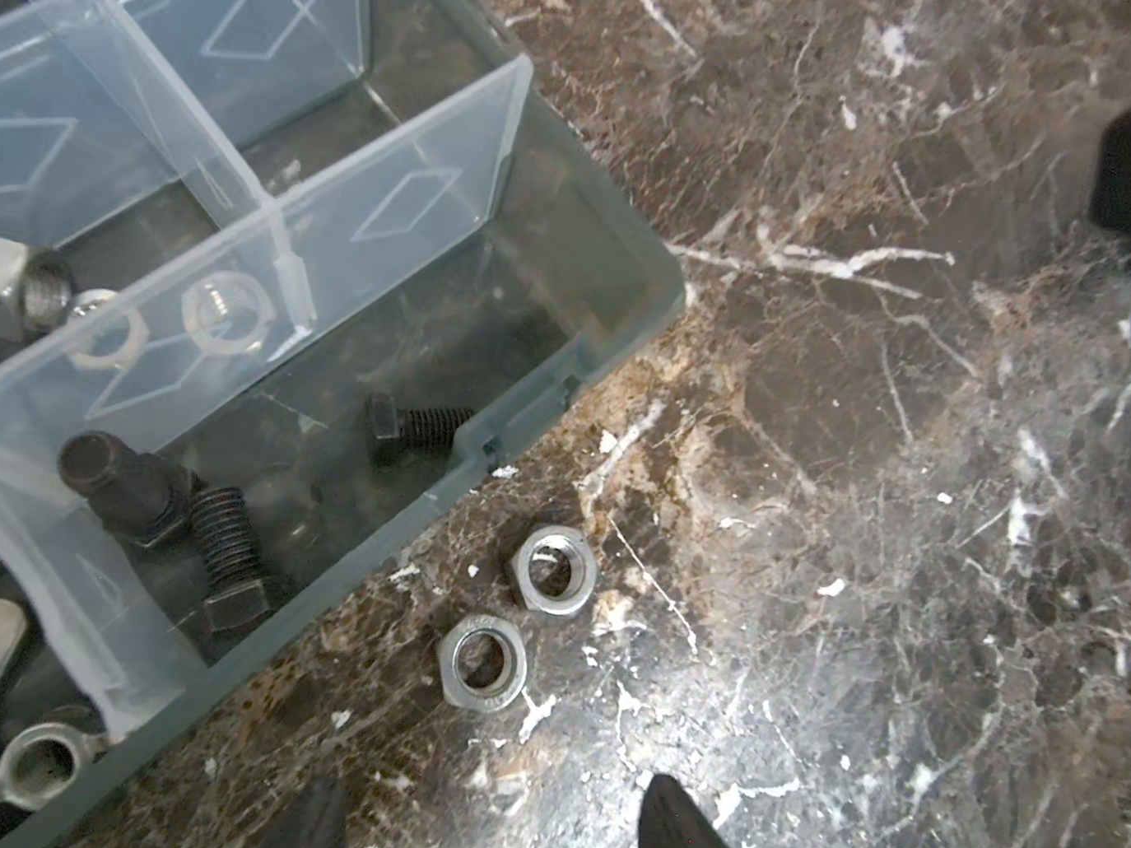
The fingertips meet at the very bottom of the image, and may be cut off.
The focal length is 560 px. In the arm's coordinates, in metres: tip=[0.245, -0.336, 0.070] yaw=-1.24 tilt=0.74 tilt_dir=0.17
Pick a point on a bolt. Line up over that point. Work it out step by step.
Bolt: pixel (137, 488)
Where the gripper would land: (454, 752)
Offset right in the image ≈ -0.076 m
Offset up in the image ≈ 0.059 m
Image right, in the arm's axes = (cos(yaw), sin(yaw)) = (cos(-1.24), sin(-1.24)) = (0.325, -0.946)
Image up, in the arm's axes = (-sin(yaw), cos(yaw)) = (0.946, 0.325)
Move = offset right * image right + offset up * image up = -0.076 * (0.325, -0.946) + 0.059 * (0.946, 0.325) = (0.031, 0.091) m
New position = tip + move = (0.245, -0.336) + (0.031, 0.091) = (0.276, -0.245) m
Length of the move = sqrt(0.031^2 + 0.091^2) = 0.096 m
Lined up before the move (within 0.02 m)? 0.096 >= 0.02, so no
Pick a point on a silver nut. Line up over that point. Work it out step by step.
Silver nut: pixel (489, 697)
Where the gripper would land: (454, 752)
Offset right in the image ≈ 0.008 m
Offset up in the image ≈ 0.014 m
Image right, in the arm's axes = (cos(yaw), sin(yaw)) = (cos(-1.24), sin(-1.24)) = (0.325, -0.946)
Image up, in the arm's axes = (-sin(yaw), cos(yaw)) = (0.946, 0.325)
Move = offset right * image right + offset up * image up = 0.008 * (0.325, -0.946) + 0.014 * (0.946, 0.325) = (0.016, -0.003) m
New position = tip + move = (0.245, -0.336) + (0.016, -0.003) = (0.261, -0.339) m
Length of the move = sqrt(0.016^2 + (-0.003)^2) = 0.016 m
Lined up before the move (within 0.02 m)? 0.016 < 0.02, so yes
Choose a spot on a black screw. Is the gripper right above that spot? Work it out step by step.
Black screw: pixel (253, 591)
Where the gripper would land: (454, 752)
Offset right in the image ≈ -0.050 m
Offset up in the image ≈ 0.037 m
Image right, in the arm's axes = (cos(yaw), sin(yaw)) = (cos(-1.24), sin(-1.24)) = (0.325, -0.946)
Image up, in the arm's axes = (-sin(yaw), cos(yaw)) = (0.946, 0.325)
Move = offset right * image right + offset up * image up = -0.050 * (0.325, -0.946) + 0.037 * (0.946, 0.325) = (0.019, 0.059) m
New position = tip + move = (0.245, -0.336) + (0.019, 0.059) = (0.264, -0.277) m
Length of the move = sqrt(0.019^2 + 0.059^2) = 0.062 m
Lined up (within 0.02 m)? 0.062 >= 0.02, so no
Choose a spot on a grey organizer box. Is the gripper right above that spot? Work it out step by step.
Grey organizer box: pixel (428, 255)
Where the gripper would land: (454, 752)
Offset right in the image ≈ -0.011 m
Offset up in the image ≈ 0.137 m
Image right, in the arm's axes = (cos(yaw), sin(yaw)) = (cos(-1.24), sin(-1.24)) = (0.325, -0.946)
Image up, in the arm's axes = (-sin(yaw), cos(yaw)) = (0.946, 0.325)
Move = offset right * image right + offset up * image up = -0.011 * (0.325, -0.946) + 0.137 * (0.946, 0.325) = (0.126, 0.055) m
New position = tip + move = (0.245, -0.336) + (0.126, 0.055) = (0.371, -0.281) m
Length of the move = sqrt(0.126^2 + 0.055^2) = 0.137 m
Lined up (within 0.02 m)? 0.137 >= 0.02, so no
